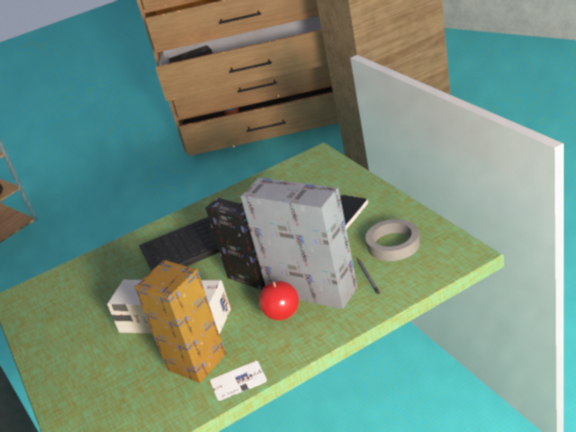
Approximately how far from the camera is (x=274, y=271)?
4.584ft

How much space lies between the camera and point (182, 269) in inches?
48.51

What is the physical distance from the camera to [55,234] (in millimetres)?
3012

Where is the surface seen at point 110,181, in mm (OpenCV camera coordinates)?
(-768, -150, 3288)

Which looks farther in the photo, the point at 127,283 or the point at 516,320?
the point at 516,320

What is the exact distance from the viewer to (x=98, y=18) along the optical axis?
532.5cm

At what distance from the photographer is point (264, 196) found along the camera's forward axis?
130.7 centimetres

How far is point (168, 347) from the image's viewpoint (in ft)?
4.177

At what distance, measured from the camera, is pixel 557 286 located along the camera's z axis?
4.952 ft

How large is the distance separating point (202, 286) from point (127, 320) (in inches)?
9.61

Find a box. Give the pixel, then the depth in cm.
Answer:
(301, 238), 131.0 cm

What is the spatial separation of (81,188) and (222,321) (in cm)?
207.1

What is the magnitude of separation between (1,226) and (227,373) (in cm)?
215.2

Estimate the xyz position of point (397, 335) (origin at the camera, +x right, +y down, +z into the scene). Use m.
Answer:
(0.312, 0.340, 2.169)

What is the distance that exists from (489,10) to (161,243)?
266.4 centimetres

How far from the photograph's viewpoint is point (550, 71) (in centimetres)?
331.0

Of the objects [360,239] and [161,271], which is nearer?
[161,271]

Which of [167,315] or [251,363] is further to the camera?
[251,363]
